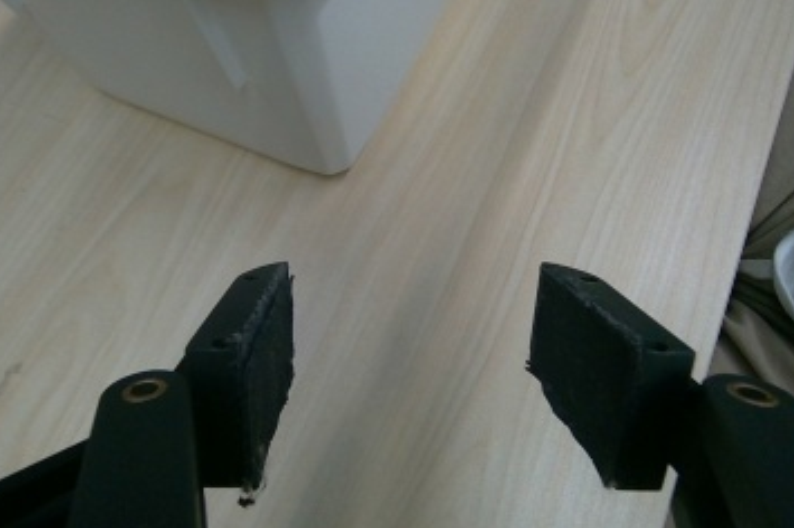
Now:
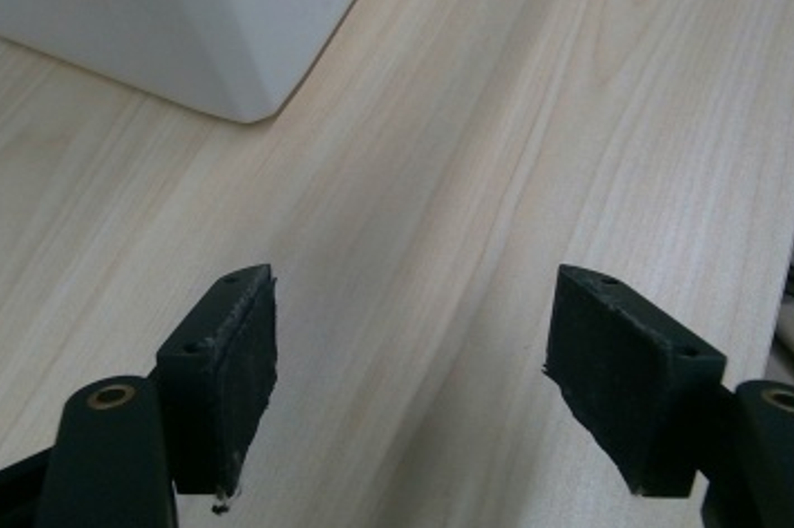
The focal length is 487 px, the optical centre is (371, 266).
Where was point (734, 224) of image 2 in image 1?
[695, 252]
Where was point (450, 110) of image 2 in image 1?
[482, 163]
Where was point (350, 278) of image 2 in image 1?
[411, 293]
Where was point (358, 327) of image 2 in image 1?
[419, 329]
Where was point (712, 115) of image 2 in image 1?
[682, 166]
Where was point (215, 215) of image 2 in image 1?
[308, 246]
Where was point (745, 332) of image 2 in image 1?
[700, 331]
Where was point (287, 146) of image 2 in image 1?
[359, 192]
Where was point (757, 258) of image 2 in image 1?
[710, 277]
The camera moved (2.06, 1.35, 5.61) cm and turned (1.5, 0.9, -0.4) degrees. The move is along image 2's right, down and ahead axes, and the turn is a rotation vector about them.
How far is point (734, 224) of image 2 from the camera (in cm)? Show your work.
In image 1: (695, 252)
Lens distortion: small
With the camera's turn undone = (695, 252) rotated by (-1.5, -0.9, 0.4) degrees = (684, 267)
Parallax in x = 684 − 734 = -50 px
Pixels from centre = 684 − 371 = 313 px
Depth = (focal length × move right − pixels from centre × move ahead) / parallax = (487 × 2.06 − 313 × 5.61) / (-50) = (1003.22 − 1755.93) / (-50) = -752.71 / (-50) = 15.1 cm
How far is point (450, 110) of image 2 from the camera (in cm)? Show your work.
In image 1: (482, 163)
Lens distortion: small
With the camera's turn undone = (482, 163) rotated by (-1.5, -0.9, 0.4) degrees = (474, 177)
Parallax in y = 177 − 110 = 67 px
Pixels from centre = 177 − 266 = -89 px
Depth = (focal length × move down − pixels from centre × move ahead) / parallax = (487 × 1.35 − (-89) × 5.61) / 67 = (657.45 − (-499.29)) / 67 = 1156.74 / 67 = 17.3 cm
